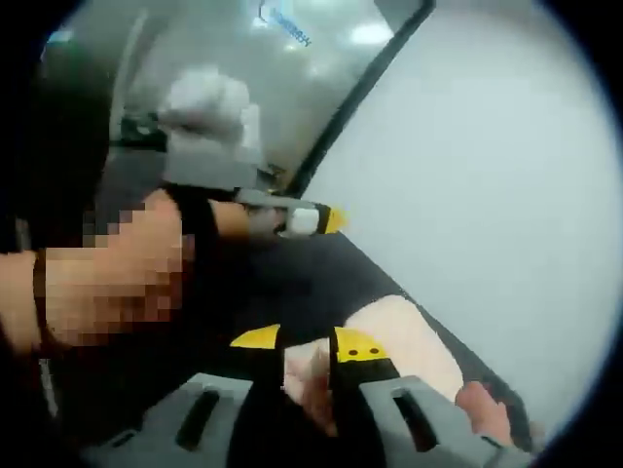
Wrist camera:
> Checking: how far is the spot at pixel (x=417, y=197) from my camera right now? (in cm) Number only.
58.7
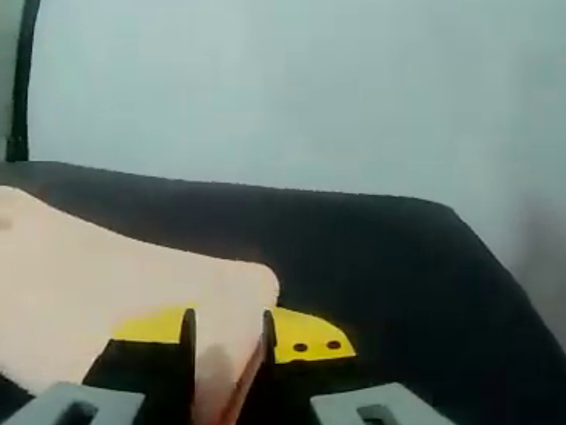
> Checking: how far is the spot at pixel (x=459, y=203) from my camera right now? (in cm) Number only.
52.6
